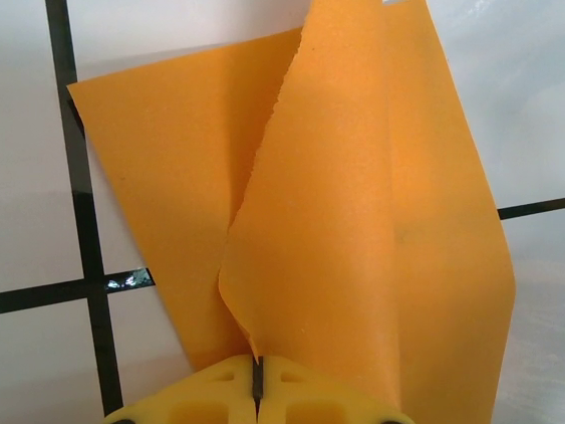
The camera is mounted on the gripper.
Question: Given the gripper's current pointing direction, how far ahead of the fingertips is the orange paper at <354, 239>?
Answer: 0.6 centimeters

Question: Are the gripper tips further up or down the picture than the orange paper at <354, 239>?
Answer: Down

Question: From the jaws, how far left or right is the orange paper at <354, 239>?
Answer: Right by 2.0 centimeters

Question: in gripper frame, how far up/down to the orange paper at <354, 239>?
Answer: Up by 3.3 centimeters

